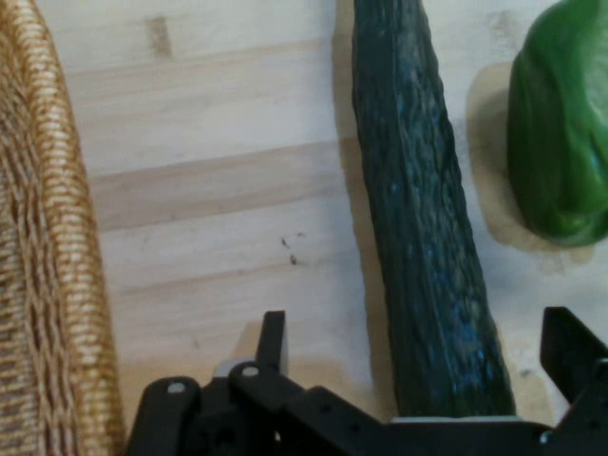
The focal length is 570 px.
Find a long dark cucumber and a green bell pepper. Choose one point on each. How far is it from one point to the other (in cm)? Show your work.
Long dark cucumber: at (418, 208), depth ≈ 20.0 cm
Green bell pepper: at (560, 142), depth ≈ 19.0 cm
Gap across the image ≈ 4.9 cm
Depth gap = 20.0 - 19.0 = 1.0 cm
Distance = sqrt(gap across the image^2 + depth gap^2) = sqrt(4.9^2 + 1.0^2) = 5.0 cm
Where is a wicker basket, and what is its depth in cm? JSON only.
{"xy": [37, 237], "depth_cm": 21.7}
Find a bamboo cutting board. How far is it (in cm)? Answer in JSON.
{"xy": [218, 191], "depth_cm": 23.3}
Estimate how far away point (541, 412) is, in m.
0.21
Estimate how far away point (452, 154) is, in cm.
20.9
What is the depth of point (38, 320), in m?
0.21
